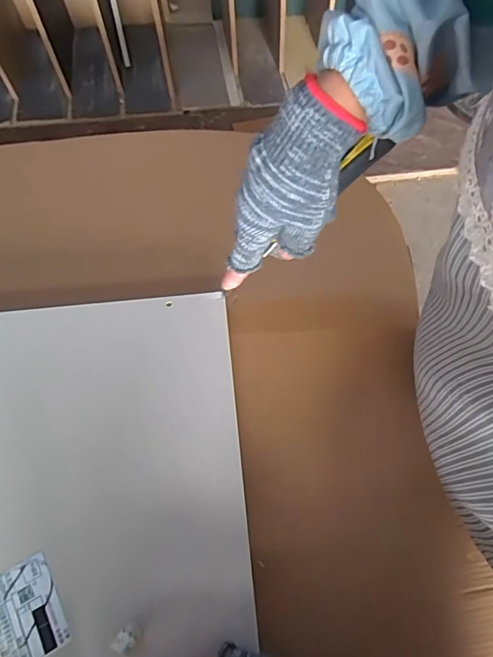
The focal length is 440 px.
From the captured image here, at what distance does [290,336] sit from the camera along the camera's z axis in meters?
0.401

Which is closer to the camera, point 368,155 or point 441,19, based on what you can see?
point 441,19

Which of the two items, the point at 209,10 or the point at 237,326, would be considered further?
the point at 209,10

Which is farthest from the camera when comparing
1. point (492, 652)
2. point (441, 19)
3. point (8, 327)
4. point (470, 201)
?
point (8, 327)

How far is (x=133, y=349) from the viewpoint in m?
0.406

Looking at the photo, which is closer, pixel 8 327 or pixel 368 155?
pixel 368 155

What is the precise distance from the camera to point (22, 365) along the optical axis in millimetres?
408

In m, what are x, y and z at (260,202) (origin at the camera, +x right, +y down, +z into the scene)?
(0.011, -0.090, 0.320)

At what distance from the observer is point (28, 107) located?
73.14 inches

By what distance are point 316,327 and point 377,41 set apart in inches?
8.78

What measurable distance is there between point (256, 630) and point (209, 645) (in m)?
0.031

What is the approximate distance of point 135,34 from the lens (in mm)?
2098

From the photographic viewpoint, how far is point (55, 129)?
179.5 cm

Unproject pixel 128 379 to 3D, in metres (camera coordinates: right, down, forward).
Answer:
(-0.103, 0.046, 0.404)

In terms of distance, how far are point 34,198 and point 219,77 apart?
59.86 inches

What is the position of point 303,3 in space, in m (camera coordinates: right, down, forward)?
(0.273, -1.491, 2.090)

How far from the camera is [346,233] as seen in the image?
451mm

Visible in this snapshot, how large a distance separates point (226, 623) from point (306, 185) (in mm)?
294

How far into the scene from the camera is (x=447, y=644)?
0.276 metres

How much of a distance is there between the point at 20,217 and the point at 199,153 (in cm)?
27.1

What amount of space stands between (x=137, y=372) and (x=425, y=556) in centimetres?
27.9

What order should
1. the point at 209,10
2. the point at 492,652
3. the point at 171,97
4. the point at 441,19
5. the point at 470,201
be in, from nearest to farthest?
1. the point at 470,201
2. the point at 441,19
3. the point at 492,652
4. the point at 171,97
5. the point at 209,10

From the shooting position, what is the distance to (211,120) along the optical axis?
1781 mm
